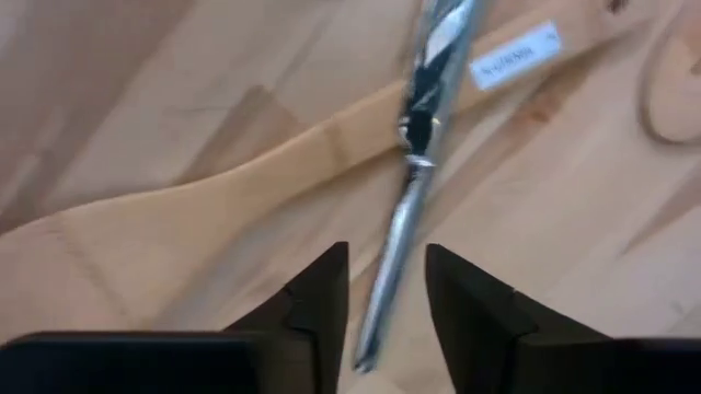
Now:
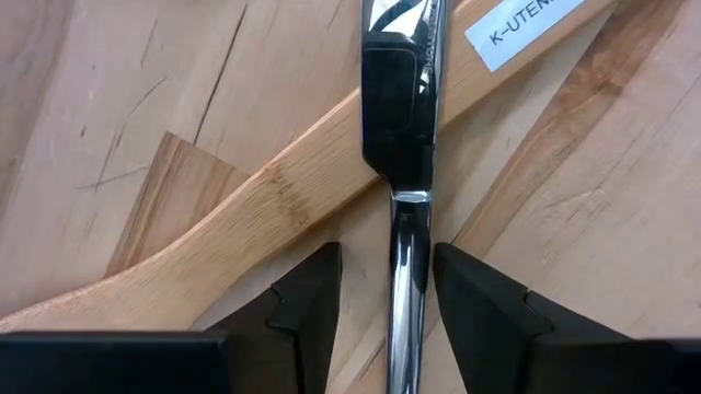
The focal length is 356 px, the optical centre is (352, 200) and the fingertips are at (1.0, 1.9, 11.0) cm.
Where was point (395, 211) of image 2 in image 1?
[408, 166]
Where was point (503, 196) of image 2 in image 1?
[470, 172]
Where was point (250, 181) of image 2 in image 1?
[314, 129]
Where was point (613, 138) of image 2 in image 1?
[538, 147]
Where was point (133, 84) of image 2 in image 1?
[235, 47]
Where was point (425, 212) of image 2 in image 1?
[427, 172]
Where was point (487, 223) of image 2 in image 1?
[459, 187]
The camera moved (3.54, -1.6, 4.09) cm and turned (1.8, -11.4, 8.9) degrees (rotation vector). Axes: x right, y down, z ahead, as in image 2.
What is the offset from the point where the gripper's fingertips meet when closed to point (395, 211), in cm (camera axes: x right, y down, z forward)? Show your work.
Match in image 1: (408, 166)
Lens distortion: small
Corrected for the turn = (408, 166) rotated by (-1.8, 11.4, -8.9) degrees = (478, 161)
Shift in x = 478 - 395 = 83 px
Pixels from centre = 478 - 352 = 126 px
Depth = (focal length * move right - pixels from centre * move ahead) / shift = (356 * 3.54 - 126 * 4.09) / 83 = (1260.24 - 515.34) / 83 = 744.9 / 83 = 9.0 cm
Right of the camera = (x - centre x) * depth / focal length = (395 - 352) * 9.0 / 356 = 1.1 cm
Down from the camera = (y - centre y) * depth / focal length = (211 - 200) * 9.0 / 356 = 0.3 cm
From the fingertips = (right, down, depth) - fingertips = (1.1, 0.3, 9.0) - (1.0, 1.9, 11.0) = (0.1, -1.6, -2.0) cm
Is that point where the fingertips would close? no
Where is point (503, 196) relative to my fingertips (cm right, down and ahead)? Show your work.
Match in image 1: (470, 172)
Lens distortion: small
Corrected for the turn = (470, 172) rotated by (-1.8, 11.4, -8.9) degrees = (549, 156)
Shift in x = 549 - 503 = 46 px
Pixels from centre = 549 - 352 = 197 px
Depth = (focal length * move right - pixels from centre * move ahead) / shift = (356 * 3.54 - 197 * 4.09) / 46 = (1260.24 - 805.73) / 46 = 454.51 / 46 = 9.9 cm
Right of the camera = (x - centre x) * depth / focal length = (503 - 352) * 9.9 / 356 = 4.2 cm
Down from the camera = (y - centre y) * depth / focal length = (196 - 200) * 9.9 / 356 = -0.1 cm
From the fingertips = (right, down, depth) - fingertips = (4.2, -0.1, 9.9) - (1.0, 1.9, 11.0) = (3.2, -2.0, -1.1) cm
Is that point where the fingertips would close? no
